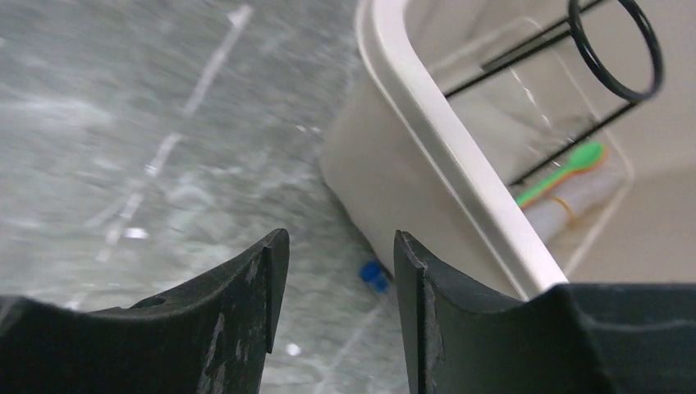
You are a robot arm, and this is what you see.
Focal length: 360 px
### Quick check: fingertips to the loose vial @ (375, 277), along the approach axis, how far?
roughly 31 mm

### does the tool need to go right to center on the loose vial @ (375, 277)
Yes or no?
yes

